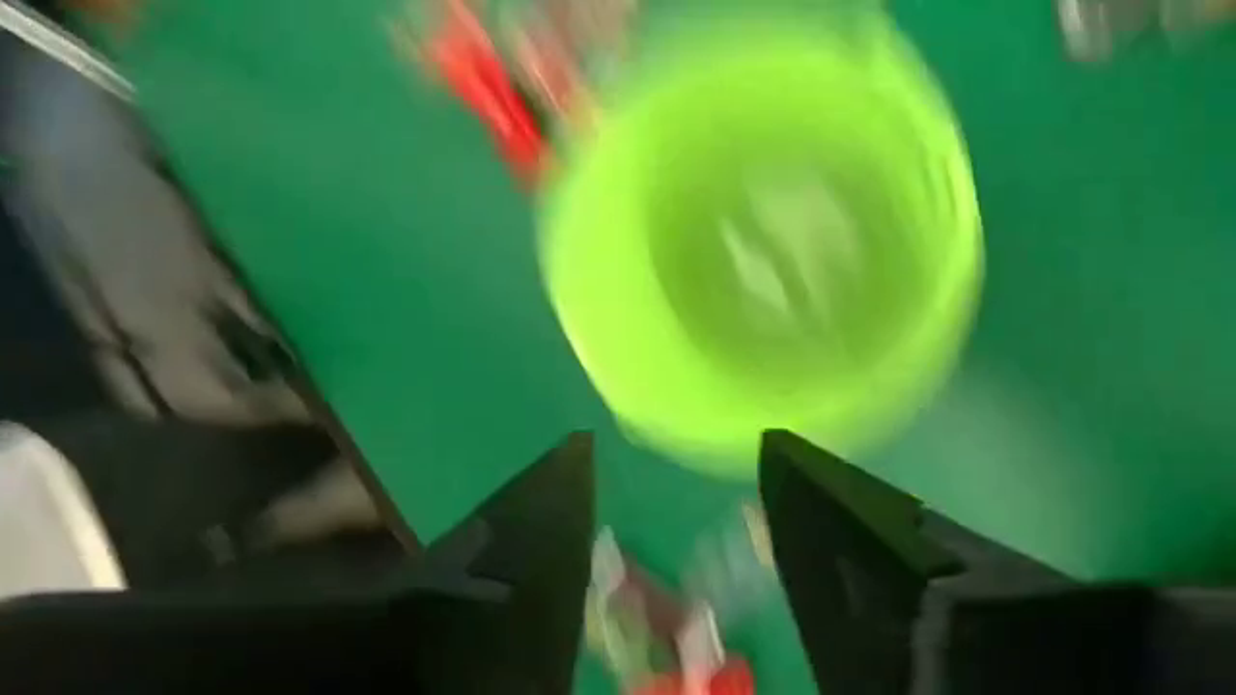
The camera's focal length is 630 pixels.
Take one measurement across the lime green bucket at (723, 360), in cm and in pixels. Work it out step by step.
Real span ≈ 14.9 cm
Opposite edges: (548, 285), (976, 202)
Apparent span = √((976 - 548)² + (285 - 202)²) = 436 px
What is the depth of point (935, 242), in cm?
20.4
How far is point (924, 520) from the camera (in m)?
0.072
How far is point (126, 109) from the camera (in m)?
0.526
